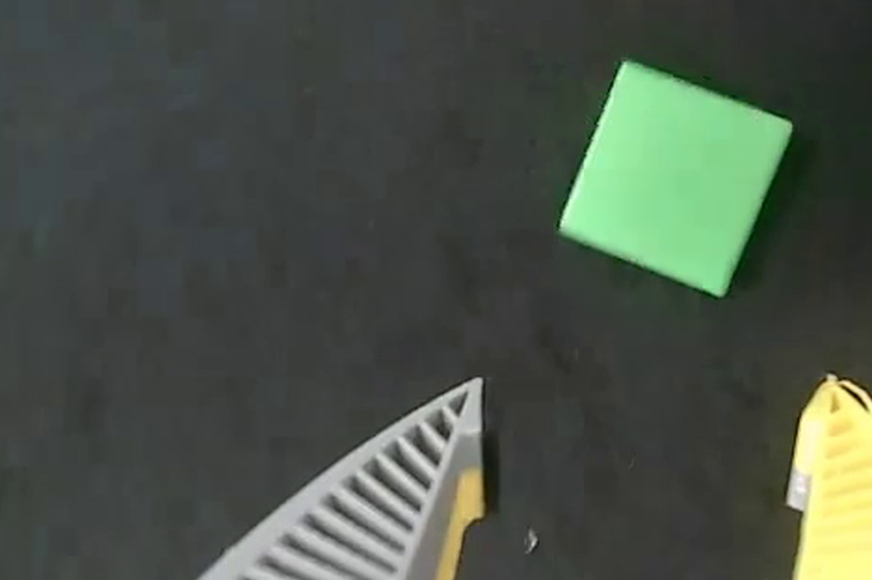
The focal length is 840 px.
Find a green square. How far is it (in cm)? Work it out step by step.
Position in the image: (679, 177)
Edge pixels: (640, 266), (709, 89)
Span in pixels = sqrt((709 - 640)^2 + (266 - 89)^2) = 190 px
Real span ≈ 3.5 cm
Distance = focal length * real span / span in pixels = 840 * 3.5 / 190 = 15.5 cm
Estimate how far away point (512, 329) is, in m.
0.18
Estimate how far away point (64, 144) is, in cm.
19.9
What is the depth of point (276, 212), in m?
0.19
